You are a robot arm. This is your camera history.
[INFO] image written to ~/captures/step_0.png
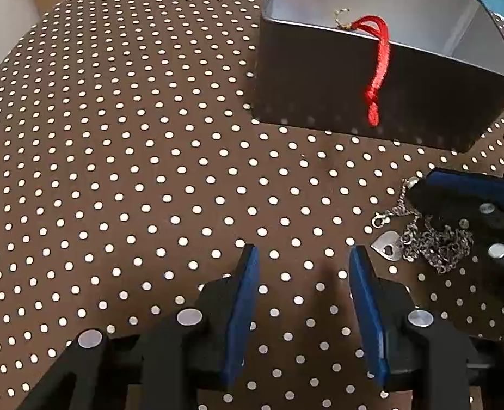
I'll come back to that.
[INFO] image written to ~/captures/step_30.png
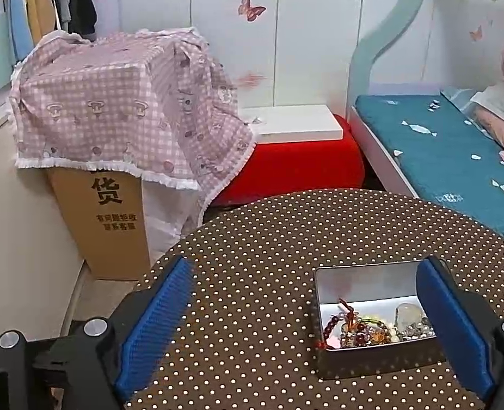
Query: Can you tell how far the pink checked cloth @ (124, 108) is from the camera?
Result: Approximately 85.1 centimeters.
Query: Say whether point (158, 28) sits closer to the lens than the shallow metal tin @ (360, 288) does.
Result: No
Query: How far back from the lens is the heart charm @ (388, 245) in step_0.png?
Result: Somewhere near 15.5 centimeters.
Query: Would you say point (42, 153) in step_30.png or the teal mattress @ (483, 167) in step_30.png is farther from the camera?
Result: It's the teal mattress @ (483, 167) in step_30.png.
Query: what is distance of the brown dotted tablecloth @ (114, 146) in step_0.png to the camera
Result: Depth: 17.5 centimeters.
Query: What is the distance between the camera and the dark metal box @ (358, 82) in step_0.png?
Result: About 14.7 centimeters from the camera.
